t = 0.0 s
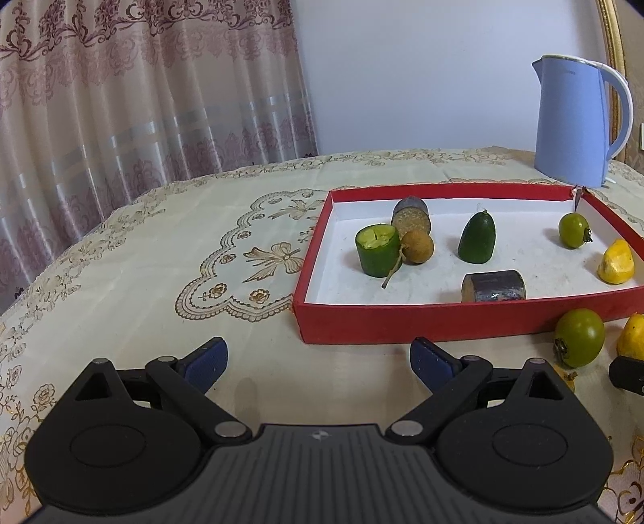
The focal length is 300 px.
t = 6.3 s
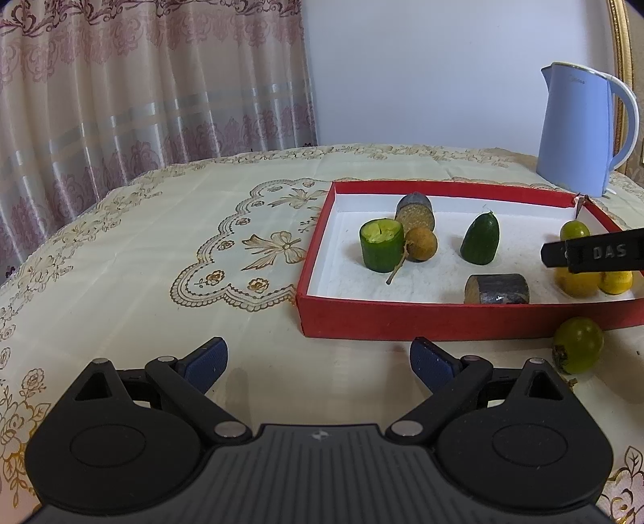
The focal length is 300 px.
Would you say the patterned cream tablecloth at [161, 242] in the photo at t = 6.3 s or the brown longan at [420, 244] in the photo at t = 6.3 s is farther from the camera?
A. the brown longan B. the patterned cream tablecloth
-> B
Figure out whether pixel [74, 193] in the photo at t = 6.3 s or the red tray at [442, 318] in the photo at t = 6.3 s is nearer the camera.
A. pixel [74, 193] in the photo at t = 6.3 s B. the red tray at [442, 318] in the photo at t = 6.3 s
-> B
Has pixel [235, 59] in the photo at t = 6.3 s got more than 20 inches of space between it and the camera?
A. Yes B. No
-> A
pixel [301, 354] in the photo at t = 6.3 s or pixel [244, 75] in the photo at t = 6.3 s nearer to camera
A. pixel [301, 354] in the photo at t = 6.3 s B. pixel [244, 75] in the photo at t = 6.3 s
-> A
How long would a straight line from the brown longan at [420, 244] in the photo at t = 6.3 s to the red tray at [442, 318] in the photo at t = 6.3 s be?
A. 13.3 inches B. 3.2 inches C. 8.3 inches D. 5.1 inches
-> B
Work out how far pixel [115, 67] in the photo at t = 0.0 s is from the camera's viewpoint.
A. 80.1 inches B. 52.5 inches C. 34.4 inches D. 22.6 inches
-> D
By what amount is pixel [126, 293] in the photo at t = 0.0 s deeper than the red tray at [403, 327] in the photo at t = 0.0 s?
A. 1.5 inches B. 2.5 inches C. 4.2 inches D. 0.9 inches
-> C
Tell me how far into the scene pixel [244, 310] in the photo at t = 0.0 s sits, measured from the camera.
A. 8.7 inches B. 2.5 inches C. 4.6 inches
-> A
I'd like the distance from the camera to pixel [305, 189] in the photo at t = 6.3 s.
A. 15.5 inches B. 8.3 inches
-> A
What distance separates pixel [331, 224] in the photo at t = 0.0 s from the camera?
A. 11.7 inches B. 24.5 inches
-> A
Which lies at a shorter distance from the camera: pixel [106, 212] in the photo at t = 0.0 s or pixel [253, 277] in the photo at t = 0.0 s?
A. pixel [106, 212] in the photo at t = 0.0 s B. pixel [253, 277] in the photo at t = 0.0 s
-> B
